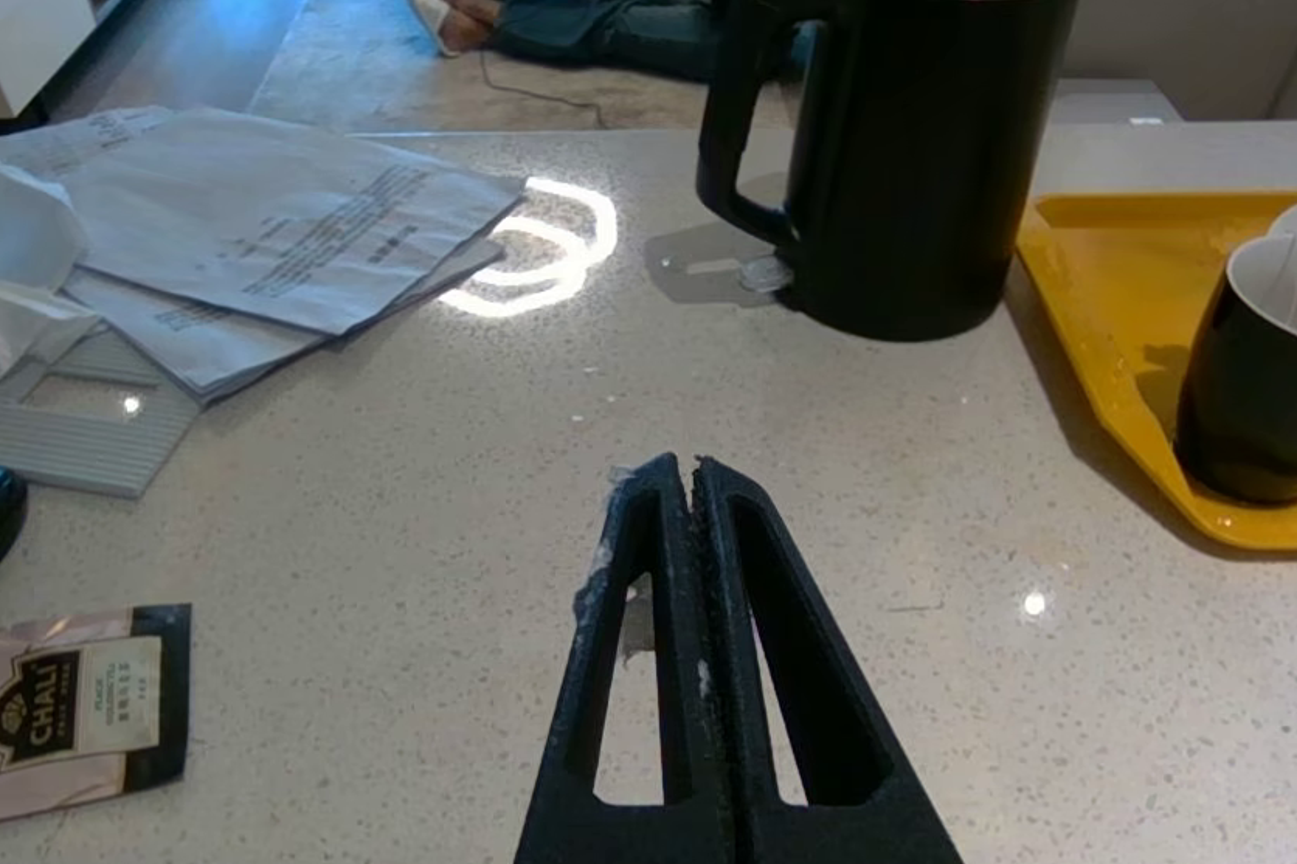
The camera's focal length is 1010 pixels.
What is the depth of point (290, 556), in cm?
45.6
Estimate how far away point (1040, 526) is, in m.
0.46
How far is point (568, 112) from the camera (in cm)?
255.4
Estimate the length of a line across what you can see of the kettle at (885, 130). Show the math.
True span ≈ 16.9 cm
Endpoints: (710, 85), (1032, 168)
Apparent span = √((1032 − 710)² + (168 − 85)²) = 333 px
